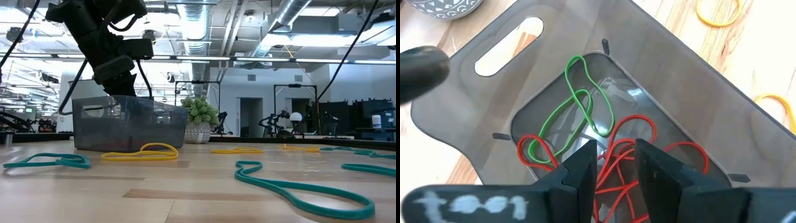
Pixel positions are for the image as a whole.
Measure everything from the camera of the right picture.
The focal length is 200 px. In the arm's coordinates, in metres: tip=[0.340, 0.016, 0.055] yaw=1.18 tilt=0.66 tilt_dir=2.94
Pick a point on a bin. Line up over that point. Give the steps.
Bin: pixel (481, 93)
Where the gripper would land: (622, 157)
Offset right in the image ≈ -0.145 m
Offset up in the image ≈ 0.068 m
Image right, in the arm's axes = (cos(yaw), sin(yaw)) = (cos(1.18), sin(1.18)) = (0.381, 0.925)
Image up, in the arm's axes = (-sin(yaw), cos(yaw)) = (-0.925, 0.381)
Move = offset right × image right + offset up × image up = -0.145 × (0.381, 0.925) + 0.068 × (-0.925, 0.381) = (-0.118, -0.108) m
Target = tip + move = (0.340, 0.016) + (-0.118, -0.108) = (0.222, -0.092) m
Length of the move = √((-0.118)² + (-0.108)²) = 0.160 m
Lined up before moving (within 0.02 m)? 0.160 ≥ 0.02, so no
